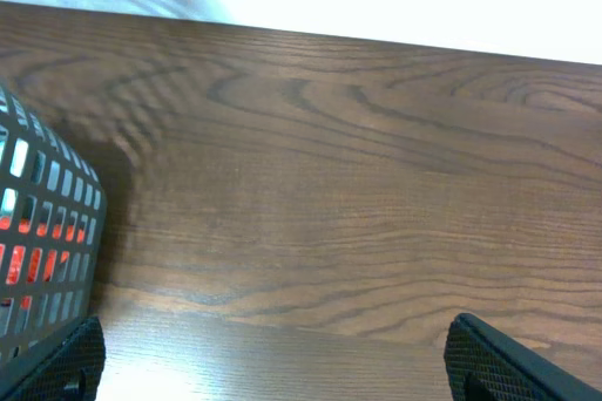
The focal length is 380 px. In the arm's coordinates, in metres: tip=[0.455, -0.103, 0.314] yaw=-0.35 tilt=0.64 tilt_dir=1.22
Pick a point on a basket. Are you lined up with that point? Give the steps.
Basket: at (6, 203)
Going straight down, the gripper lands at: (279, 305)
Gap right in the image ≈ -0.173 m
Gap up in the image ≈ 0.068 m
Image right, in the arm's axes = (cos(yaw), sin(yaw)) = (cos(-0.35), sin(-0.35)) = (0.939, -0.343)
Image up, in the arm's axes = (-sin(yaw), cos(yaw)) = (0.343, 0.939)
Move = gap right · image right + gap up · image up = -0.173 · (0.939, -0.343) + 0.068 · (0.343, 0.939) = (-0.139, 0.123) m
Target = tip + move = (0.455, -0.103) + (-0.139, 0.123) = (0.316, 0.020) m
Distance to move = √((-0.139)² + 0.123²) = 0.186 m
Lined up (within 0.02 m)? 0.186 ≥ 0.02, so no
